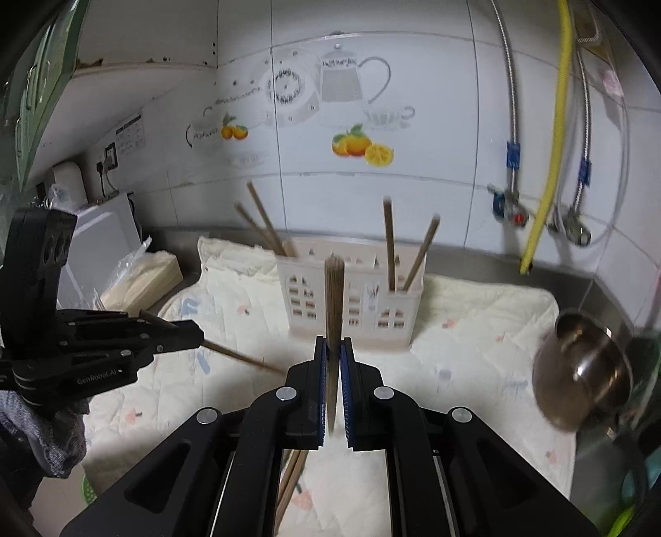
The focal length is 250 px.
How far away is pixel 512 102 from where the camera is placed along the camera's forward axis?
0.700 feet

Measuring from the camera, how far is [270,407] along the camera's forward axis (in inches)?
2.67

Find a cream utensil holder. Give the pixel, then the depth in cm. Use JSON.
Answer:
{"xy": [351, 306], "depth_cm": 32.9}

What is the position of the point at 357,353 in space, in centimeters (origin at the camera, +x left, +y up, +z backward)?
(-4.1, -10.6, -36.1)

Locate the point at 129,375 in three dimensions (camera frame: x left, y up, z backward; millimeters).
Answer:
(104, -49, -94)

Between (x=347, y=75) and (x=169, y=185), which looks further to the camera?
(x=169, y=185)

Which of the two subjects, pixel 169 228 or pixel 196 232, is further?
pixel 169 228

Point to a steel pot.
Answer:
(583, 368)

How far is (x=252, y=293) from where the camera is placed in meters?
0.489

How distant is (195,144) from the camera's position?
0.435 metres

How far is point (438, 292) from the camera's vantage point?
1.335 feet

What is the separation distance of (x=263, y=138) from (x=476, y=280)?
453 millimetres

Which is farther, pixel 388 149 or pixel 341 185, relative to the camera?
pixel 341 185

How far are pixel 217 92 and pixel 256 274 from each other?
389 millimetres

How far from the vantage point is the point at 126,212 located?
18.97 inches

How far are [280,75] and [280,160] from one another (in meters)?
0.162

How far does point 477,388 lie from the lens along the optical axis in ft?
0.936

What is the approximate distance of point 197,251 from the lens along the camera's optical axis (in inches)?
21.99

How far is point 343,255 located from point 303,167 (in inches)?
7.06
